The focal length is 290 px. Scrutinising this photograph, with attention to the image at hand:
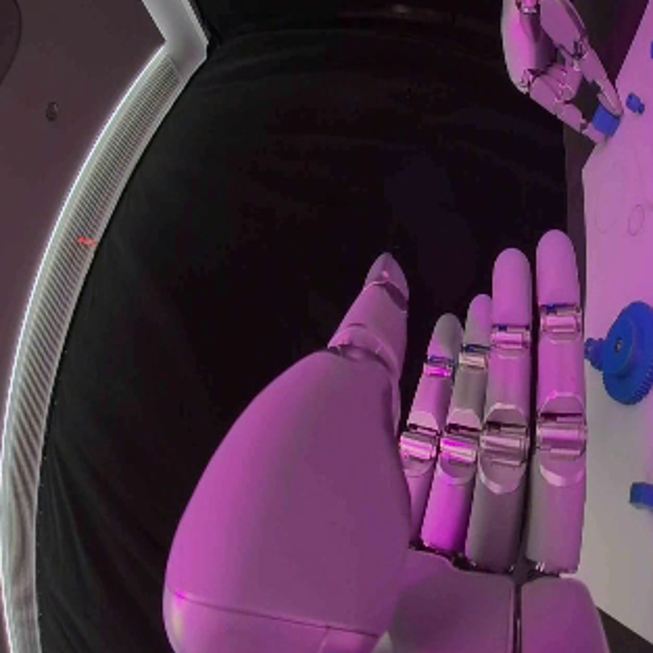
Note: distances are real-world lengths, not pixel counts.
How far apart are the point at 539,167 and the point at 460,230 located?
30.2 centimetres

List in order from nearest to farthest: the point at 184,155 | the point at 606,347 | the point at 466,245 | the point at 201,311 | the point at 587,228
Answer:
the point at 606,347, the point at 587,228, the point at 466,245, the point at 201,311, the point at 184,155

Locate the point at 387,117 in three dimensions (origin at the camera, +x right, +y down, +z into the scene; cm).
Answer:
(15.7, -48.4, 73.5)

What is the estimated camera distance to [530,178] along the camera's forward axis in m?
0.579

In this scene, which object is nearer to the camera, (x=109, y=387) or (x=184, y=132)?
(x=109, y=387)

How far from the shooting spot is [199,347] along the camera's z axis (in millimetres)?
716

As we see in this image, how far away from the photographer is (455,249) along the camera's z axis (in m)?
0.583

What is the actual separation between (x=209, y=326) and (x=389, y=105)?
705 millimetres

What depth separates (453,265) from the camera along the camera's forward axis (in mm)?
574

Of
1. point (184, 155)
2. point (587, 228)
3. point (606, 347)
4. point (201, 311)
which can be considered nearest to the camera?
point (606, 347)

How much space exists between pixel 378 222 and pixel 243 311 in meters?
0.368

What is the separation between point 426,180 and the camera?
25.49 inches

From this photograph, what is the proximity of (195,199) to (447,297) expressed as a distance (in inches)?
31.69

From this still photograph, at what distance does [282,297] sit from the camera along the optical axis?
2.208ft

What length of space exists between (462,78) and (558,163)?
0.368m

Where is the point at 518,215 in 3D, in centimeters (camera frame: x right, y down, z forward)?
(44.2, -22.8, 56.2)

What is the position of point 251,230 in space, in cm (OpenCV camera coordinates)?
(-20.4, -21.0, 75.4)

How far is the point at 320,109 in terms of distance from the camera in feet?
2.661

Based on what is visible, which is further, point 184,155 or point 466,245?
point 184,155

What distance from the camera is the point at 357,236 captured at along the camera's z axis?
656 mm

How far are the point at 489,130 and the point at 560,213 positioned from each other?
26.8cm

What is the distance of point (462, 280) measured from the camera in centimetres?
56.1

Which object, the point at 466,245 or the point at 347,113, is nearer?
the point at 466,245
